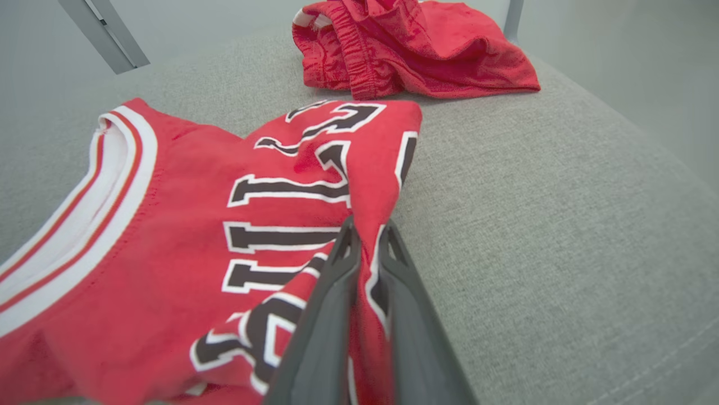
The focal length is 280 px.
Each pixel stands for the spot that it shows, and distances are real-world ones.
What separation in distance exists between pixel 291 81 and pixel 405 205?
0.166m

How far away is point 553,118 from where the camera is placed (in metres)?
0.194

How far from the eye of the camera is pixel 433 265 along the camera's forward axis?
0.445 ft

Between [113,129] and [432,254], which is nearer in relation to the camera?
[432,254]

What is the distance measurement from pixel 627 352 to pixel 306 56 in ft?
0.859

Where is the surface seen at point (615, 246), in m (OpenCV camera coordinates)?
(0.127, 0.023, 0.131)

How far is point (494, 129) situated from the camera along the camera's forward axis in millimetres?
190

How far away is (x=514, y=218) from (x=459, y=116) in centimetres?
9.1

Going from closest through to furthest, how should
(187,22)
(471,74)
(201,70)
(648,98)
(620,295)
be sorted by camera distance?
(620,295) → (471,74) → (201,70) → (187,22) → (648,98)

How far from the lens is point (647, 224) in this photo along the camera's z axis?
5.38 inches

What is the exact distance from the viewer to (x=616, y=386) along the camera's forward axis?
0.100m

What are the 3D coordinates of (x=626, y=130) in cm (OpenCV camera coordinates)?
(18.6, -4.8, 18.3)

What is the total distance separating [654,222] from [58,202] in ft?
1.200

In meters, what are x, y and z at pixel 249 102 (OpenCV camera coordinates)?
(-0.092, -0.084, 0.234)

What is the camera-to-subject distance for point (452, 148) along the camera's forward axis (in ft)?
0.602

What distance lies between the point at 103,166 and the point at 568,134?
0.301 metres

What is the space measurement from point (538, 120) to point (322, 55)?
0.557 feet

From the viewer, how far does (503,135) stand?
186mm

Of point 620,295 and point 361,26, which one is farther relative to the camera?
point 361,26

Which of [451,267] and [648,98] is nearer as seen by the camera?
[451,267]

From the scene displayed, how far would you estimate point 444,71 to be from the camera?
20.2 cm

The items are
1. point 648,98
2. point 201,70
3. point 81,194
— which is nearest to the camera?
point 81,194

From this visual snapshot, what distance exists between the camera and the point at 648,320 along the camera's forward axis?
0.110 meters
